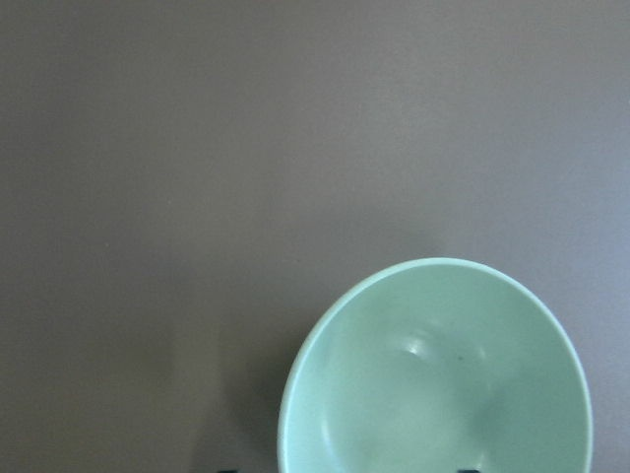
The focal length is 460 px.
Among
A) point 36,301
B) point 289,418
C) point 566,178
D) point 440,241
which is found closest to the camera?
point 289,418

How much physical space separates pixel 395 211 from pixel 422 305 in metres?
0.056

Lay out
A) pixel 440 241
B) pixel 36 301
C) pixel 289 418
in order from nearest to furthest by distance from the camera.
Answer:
pixel 289 418 < pixel 36 301 < pixel 440 241

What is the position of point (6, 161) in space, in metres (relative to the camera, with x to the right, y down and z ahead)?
(-0.136, -0.034, 0.201)

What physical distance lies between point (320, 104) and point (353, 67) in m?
0.031

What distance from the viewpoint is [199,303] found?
21.1 centimetres

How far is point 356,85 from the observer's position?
0.250m

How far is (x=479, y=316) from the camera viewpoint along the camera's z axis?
0.208 m

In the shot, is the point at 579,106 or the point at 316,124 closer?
the point at 316,124

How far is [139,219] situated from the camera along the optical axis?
0.211 meters

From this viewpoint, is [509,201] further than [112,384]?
Yes

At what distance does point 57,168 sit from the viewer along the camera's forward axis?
206 millimetres

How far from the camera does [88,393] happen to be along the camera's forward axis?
194mm

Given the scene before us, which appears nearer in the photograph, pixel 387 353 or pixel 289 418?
pixel 289 418

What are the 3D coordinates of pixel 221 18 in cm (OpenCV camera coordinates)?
(-4.8, -11.4, 23.7)

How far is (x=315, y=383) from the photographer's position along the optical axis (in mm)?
204

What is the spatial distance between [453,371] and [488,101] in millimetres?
156

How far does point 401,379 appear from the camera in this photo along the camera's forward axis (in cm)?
22.5

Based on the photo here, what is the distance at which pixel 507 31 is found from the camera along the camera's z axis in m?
0.281

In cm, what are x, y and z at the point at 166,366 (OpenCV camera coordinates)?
(-6.6, 5.6, 20.3)

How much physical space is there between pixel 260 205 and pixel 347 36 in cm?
10.9

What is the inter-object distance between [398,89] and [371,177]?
2.17 inches

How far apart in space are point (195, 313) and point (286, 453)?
7.8 centimetres
